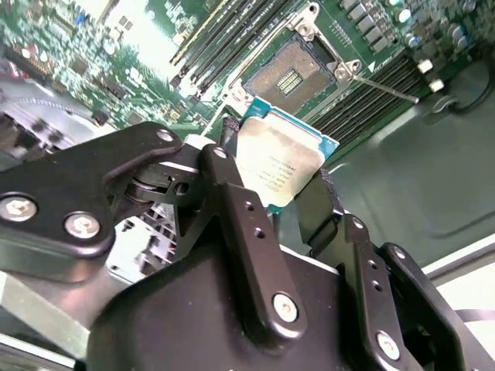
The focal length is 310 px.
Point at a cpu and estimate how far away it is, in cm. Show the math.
Pixel: (281, 151)
Edge pixels: (237, 137), (310, 179)
Size in the image = √((310 − 237)² + (179 − 137)²) = 84 px
Real size ≈ 4.2 cm
Distance = focal length × real size ÷ size in the image = 310 × 4.2 ÷ 84 = 15.5 cm
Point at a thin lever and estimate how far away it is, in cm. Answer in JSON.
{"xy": [387, 89], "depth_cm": 25.3}
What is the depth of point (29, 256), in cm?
5.5
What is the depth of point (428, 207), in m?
0.198
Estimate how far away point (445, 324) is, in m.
0.088
